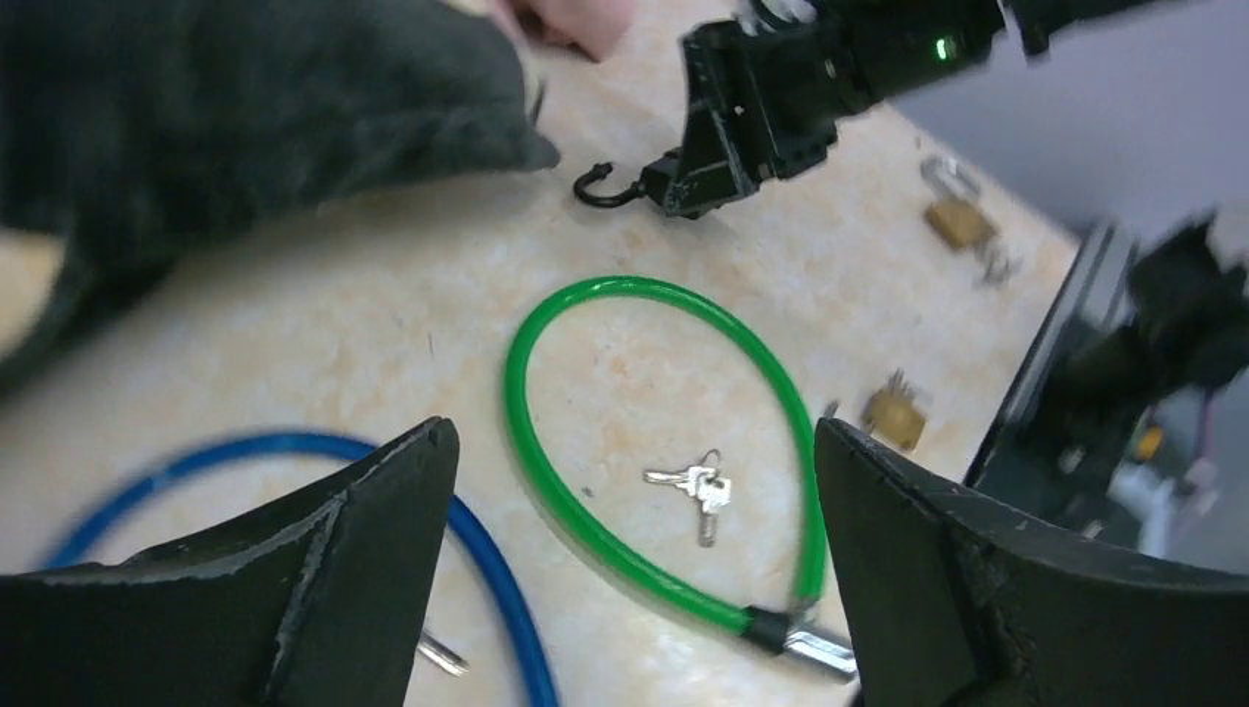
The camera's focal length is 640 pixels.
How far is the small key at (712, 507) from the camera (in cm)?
34.8
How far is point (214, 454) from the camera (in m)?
0.283
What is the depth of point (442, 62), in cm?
31.1
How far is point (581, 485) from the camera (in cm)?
33.4
